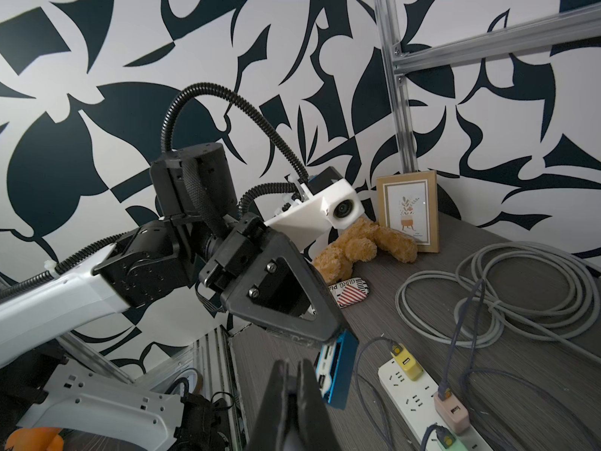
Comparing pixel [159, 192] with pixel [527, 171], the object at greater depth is pixel [527, 171].
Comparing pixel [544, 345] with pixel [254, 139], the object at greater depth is pixel [254, 139].
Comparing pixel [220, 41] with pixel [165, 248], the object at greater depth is pixel [220, 41].
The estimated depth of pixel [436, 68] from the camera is 57.8 centimeters.
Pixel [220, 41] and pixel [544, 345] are 78.4 centimeters apart.
